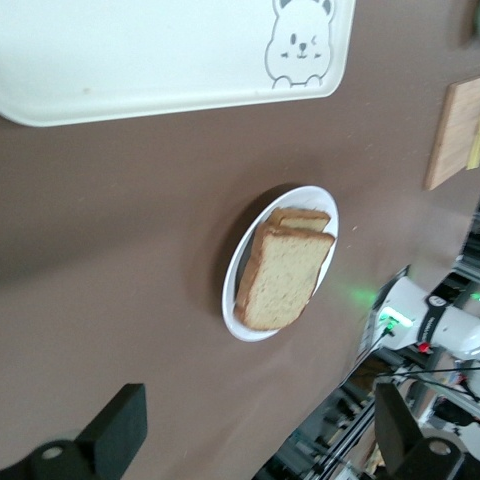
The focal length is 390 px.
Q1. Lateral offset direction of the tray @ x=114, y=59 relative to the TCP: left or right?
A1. left

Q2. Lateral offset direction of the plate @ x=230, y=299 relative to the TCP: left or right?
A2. left

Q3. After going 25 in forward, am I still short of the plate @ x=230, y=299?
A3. nope

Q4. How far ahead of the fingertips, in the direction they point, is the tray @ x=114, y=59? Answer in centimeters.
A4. about 13.0 cm

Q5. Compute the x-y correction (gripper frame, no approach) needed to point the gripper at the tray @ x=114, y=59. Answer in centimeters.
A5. left 11.4 cm; up 18.5 cm

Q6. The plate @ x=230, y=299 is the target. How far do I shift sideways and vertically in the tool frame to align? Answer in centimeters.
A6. left 5.8 cm; down 3.1 cm

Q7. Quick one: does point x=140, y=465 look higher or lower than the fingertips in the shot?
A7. lower

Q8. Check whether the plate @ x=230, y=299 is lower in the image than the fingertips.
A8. nope

